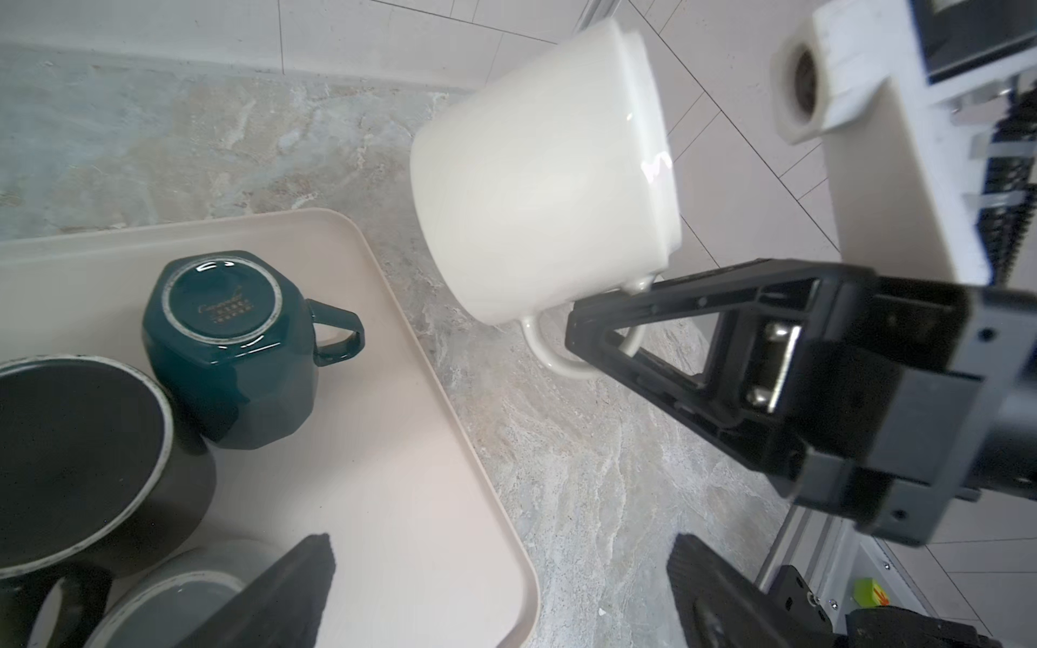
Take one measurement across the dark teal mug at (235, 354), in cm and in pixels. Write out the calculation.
Physical size ≈ 8.5 cm
Opposite edges: (197, 421), (282, 275)
Size in the image = √((282 - 197)² + (421 - 275)²) = 169 px
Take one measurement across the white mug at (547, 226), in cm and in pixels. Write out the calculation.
Physical size ≈ 9.1 cm
Opposite edges: (447, 284), (670, 157)
Size in the image = √((670 - 447)² + (284 - 157)²) = 257 px
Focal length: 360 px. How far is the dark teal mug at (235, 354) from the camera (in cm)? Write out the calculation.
Depth = focal length · physical size / size in the image = 360 · 8.5 / 169 = 18.1 cm
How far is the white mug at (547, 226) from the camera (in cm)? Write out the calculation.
Depth = focal length · physical size / size in the image = 360 · 9.1 / 257 = 12.7 cm
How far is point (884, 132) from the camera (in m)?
0.114
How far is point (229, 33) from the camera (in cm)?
37.8
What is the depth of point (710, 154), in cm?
54.0
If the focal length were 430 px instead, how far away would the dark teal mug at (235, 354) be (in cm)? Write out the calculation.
Depth = focal length · physical size / size in the image = 430 · 8.5 / 169 = 21.6 cm
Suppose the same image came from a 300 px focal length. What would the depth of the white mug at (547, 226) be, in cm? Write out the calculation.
Depth = focal length · physical size / size in the image = 300 · 9.1 / 257 = 10.6 cm
